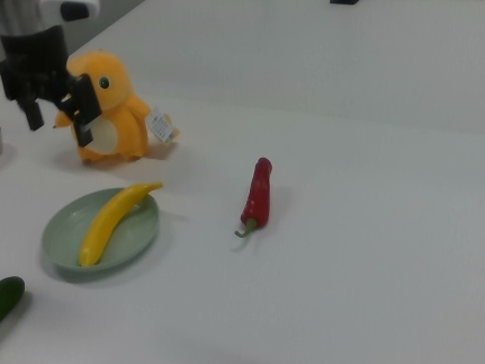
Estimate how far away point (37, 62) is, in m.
0.835
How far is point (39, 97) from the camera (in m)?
0.897
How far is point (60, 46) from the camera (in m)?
0.849
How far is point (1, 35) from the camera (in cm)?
84.0
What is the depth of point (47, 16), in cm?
80.5
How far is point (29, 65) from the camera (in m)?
0.835
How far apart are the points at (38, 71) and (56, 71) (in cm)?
2.2
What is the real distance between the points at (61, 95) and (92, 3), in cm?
13.2
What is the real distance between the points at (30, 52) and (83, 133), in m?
0.128
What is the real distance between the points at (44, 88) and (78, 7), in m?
0.120
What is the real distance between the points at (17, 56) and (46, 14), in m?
0.070
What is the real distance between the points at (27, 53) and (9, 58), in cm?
3.2
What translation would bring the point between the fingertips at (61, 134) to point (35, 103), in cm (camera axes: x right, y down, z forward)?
-3.7, -4.4, 0.5
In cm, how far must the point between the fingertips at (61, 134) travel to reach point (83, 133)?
5.9
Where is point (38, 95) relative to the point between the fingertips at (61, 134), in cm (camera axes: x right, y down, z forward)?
-1.8, -5.1, -4.2
